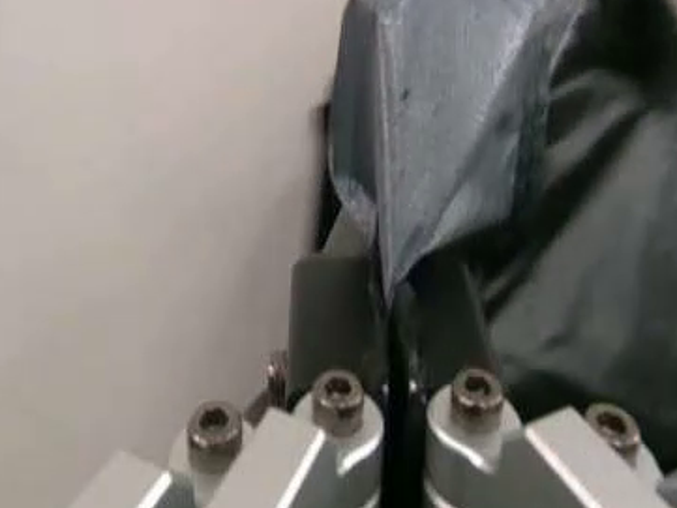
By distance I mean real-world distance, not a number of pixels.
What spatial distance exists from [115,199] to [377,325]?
0.24 metres

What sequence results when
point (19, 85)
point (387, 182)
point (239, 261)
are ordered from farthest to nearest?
1. point (239, 261)
2. point (19, 85)
3. point (387, 182)

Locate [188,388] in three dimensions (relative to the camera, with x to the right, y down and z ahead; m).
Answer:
(-0.088, 0.059, 0.354)

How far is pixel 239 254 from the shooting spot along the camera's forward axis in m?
0.34

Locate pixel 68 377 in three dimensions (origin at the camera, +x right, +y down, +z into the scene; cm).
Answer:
(-14.7, 5.1, 32.6)

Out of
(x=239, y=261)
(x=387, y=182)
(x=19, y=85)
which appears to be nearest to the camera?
(x=387, y=182)

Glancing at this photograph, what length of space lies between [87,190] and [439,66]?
24.8 cm

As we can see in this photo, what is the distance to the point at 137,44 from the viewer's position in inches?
11.75

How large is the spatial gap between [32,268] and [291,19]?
6.56 inches

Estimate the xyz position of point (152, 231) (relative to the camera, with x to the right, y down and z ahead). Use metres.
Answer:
(-0.100, -0.009, 0.324)

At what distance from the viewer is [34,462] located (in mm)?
329

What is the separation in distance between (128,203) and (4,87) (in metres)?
0.07

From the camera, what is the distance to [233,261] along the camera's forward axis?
1.134 feet

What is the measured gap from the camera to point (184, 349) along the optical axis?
347mm

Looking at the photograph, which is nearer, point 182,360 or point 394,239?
point 394,239

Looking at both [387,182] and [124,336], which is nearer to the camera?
[387,182]

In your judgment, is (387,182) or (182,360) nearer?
(387,182)

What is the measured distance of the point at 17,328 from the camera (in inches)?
12.18

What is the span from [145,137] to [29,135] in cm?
5.5

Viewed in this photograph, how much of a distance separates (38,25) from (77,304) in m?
0.11

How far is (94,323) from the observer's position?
324 mm

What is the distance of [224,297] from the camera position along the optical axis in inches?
13.72

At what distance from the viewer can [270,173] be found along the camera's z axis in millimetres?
342
